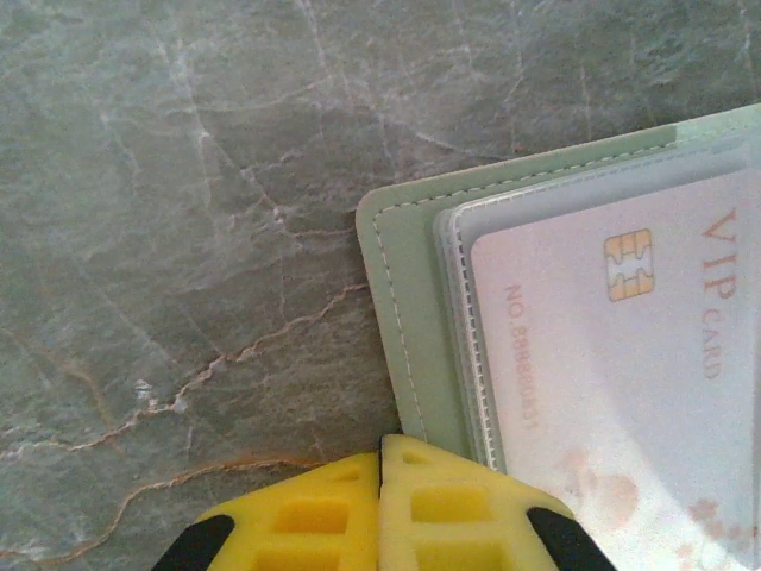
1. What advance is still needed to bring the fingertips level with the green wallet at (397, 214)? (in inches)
0.3 inches.
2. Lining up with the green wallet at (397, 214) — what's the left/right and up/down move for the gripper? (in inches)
0.1 inches right and 1.9 inches up.
